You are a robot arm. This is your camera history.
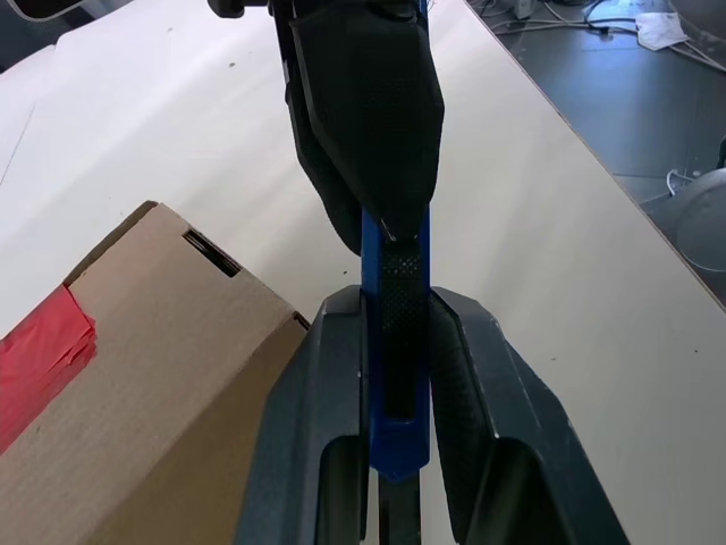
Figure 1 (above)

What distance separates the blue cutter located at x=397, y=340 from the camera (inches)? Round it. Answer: 4 inches
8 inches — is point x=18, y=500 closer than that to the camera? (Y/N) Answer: Y
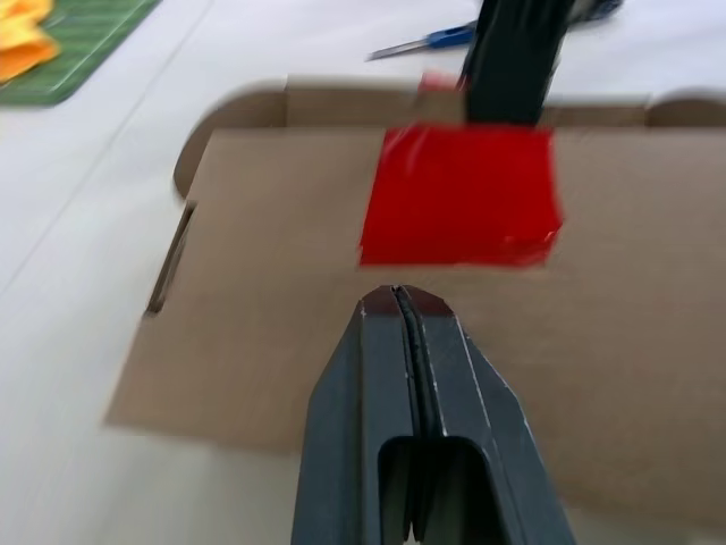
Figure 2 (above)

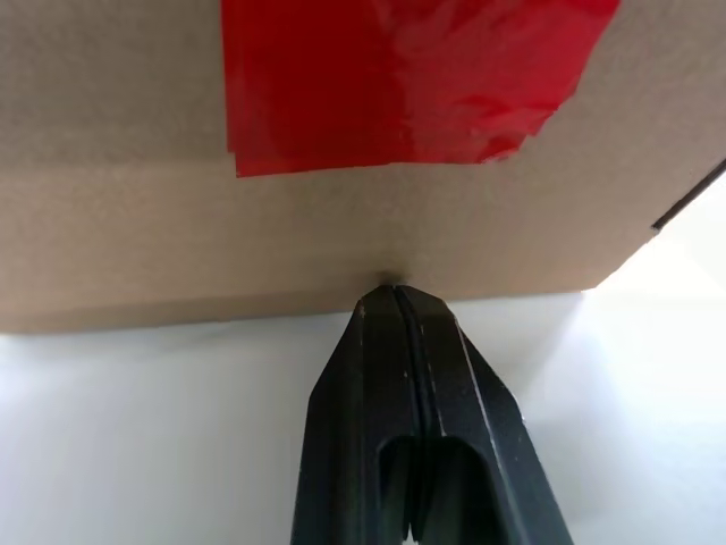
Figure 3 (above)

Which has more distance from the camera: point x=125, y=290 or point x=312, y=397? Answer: point x=125, y=290
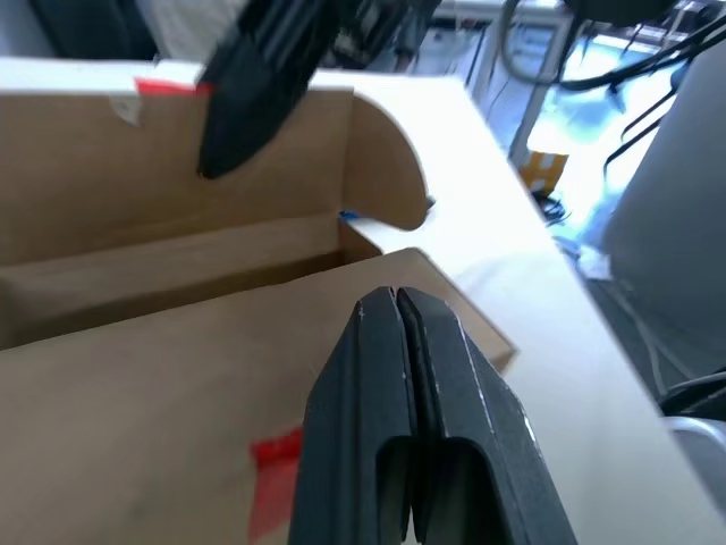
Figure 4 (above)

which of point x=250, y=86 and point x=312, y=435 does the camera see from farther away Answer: point x=250, y=86
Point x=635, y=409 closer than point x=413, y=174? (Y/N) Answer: N
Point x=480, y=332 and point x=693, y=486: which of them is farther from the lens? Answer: point x=693, y=486
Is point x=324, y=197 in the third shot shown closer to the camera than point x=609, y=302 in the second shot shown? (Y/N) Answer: Y
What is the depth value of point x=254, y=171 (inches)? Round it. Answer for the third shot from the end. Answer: 5 inches
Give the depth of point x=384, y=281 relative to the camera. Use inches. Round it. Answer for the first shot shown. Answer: 4 inches
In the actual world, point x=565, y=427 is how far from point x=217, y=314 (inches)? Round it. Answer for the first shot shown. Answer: 3 inches
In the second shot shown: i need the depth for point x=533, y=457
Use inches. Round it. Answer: 2 inches
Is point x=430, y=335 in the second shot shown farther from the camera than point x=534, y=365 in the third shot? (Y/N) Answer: N
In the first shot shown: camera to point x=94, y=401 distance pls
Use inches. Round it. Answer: 4 inches
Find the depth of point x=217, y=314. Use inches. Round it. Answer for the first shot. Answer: 4 inches
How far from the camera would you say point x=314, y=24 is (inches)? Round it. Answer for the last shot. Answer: 7 inches
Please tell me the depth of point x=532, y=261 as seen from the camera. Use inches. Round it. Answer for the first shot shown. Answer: 8 inches
